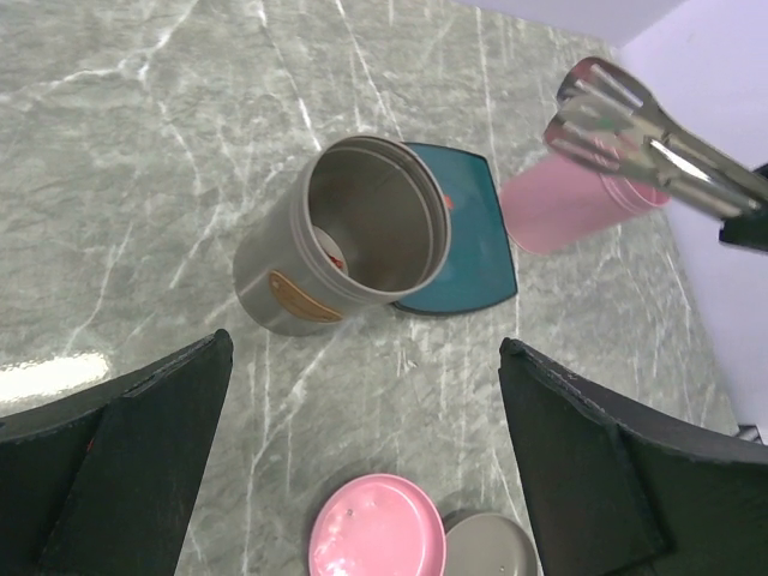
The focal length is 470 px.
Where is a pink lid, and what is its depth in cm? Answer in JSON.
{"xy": [379, 527], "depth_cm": 39.2}
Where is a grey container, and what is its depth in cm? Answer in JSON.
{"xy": [355, 239], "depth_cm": 41.3}
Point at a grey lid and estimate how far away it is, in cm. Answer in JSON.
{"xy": [489, 545], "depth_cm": 43.7}
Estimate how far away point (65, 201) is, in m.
0.337
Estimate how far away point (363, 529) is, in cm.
38.6
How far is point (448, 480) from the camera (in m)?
0.448
